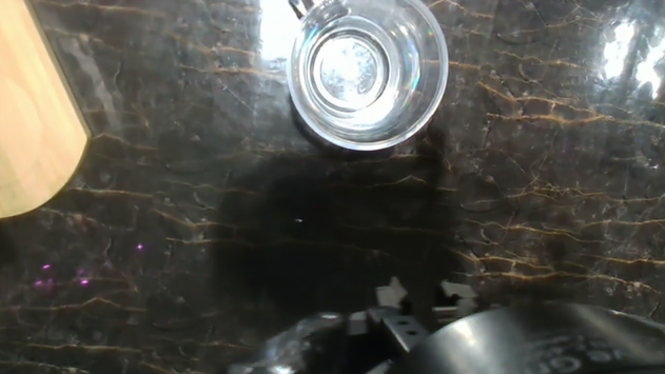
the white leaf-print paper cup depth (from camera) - No white leaf-print paper cup in this image
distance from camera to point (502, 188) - 424 mm
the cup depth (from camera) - 393 mm
